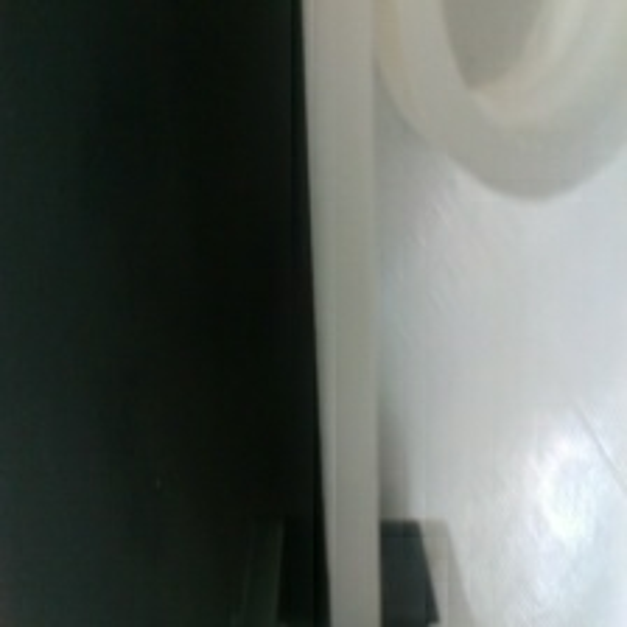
Query: Does the spot at pixel column 594, row 236 appear deeper in the image than the spot at pixel column 188, row 594?
(A) Yes
(B) No
Result: (B) No
Query: How far are the spot at pixel column 208, row 547 and the spot at pixel column 200, row 544 from each other (centimetres)?
Result: 0.2 cm.
Query: Next, the distance between the spot at pixel column 429, row 494 and the spot at pixel column 90, row 230.
(A) 8.5 cm
(B) 5.4 cm
Result: (A) 8.5 cm
Query: How far apart, point to point, are the spot at pixel column 188, row 594 and the spot at pixel column 594, row 236?
(A) 18.4 cm
(B) 10.1 cm
Result: (B) 10.1 cm
